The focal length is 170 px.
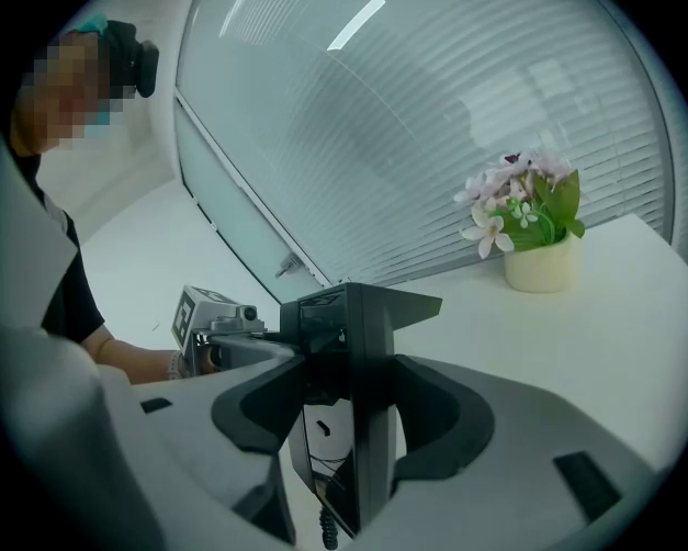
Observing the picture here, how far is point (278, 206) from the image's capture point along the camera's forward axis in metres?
0.60

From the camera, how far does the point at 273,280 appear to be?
1.18 metres

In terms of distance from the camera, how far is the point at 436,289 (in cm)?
36.6

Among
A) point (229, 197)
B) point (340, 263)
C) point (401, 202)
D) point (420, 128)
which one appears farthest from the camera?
point (229, 197)

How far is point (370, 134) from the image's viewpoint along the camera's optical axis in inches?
11.35

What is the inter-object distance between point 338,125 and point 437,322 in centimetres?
48.4

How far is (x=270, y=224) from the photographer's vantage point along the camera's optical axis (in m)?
0.69

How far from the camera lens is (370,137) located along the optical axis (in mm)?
293

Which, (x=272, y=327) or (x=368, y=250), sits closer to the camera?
(x=368, y=250)

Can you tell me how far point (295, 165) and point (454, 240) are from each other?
1.618 ft

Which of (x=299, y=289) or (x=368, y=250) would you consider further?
(x=299, y=289)

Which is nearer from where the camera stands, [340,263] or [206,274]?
[340,263]

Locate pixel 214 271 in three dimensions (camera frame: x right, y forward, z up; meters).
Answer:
(-1.134, 1.247, 0.029)

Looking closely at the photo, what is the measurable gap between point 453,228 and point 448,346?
256 millimetres

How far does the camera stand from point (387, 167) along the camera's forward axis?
321mm

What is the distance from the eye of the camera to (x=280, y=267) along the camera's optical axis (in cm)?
94.6

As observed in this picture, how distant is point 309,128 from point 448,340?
57.2 cm

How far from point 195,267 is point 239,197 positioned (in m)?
0.95

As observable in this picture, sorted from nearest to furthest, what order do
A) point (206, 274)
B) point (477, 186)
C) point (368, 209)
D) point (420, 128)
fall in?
1. point (477, 186)
2. point (420, 128)
3. point (368, 209)
4. point (206, 274)

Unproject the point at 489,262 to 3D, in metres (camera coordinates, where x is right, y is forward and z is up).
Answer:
(0.319, 0.291, 0.026)

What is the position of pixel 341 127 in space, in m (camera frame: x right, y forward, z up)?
(-0.007, 0.305, 0.340)

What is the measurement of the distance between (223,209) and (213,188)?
0.15 m

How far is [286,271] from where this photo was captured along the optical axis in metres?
0.81
